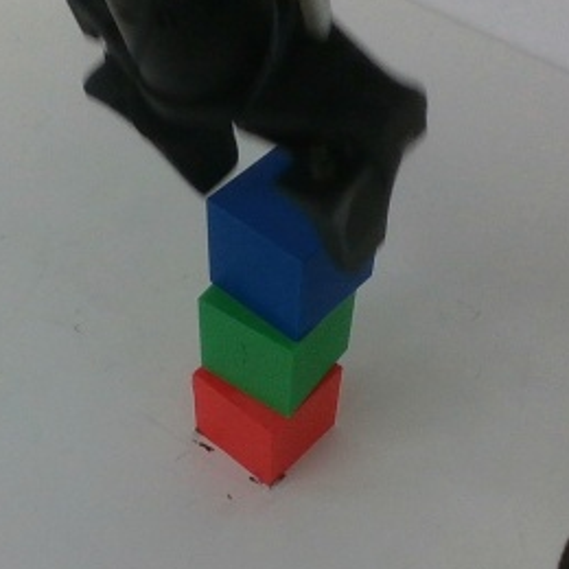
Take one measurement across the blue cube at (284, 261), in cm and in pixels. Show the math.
Physical span ≈ 6.3 cm
Endpoints: (226, 186), (325, 314)
Span in the image = sqrt((325 - 226)^2 + (314 - 186)^2) = 162 px
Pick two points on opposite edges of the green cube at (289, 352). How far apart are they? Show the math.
Physical span ≈ 6.1 cm
Endpoints: (202, 348), (339, 355)
Span in the image = sqrt((339 - 202)^2 + (355 - 348)^2) = 137 px
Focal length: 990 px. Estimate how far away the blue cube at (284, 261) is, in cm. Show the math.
Depth = focal length * physical span / span in the image = 990 * 6.3 / 162 = 38.5 cm
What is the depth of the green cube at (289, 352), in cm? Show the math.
Depth = focal length * physical span / span in the image = 990 * 6.1 / 137 = 44.1 cm
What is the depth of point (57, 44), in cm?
67.0
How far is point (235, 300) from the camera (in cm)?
40.9
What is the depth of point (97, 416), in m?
0.502
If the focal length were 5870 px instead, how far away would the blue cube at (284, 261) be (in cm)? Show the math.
Depth = focal length * physical span / span in the image = 5870 * 6.3 / 162 = 228.3 cm
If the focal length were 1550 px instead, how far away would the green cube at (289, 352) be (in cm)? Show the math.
Depth = focal length * physical span / span in the image = 1550 * 6.1 / 137 = 69.0 cm
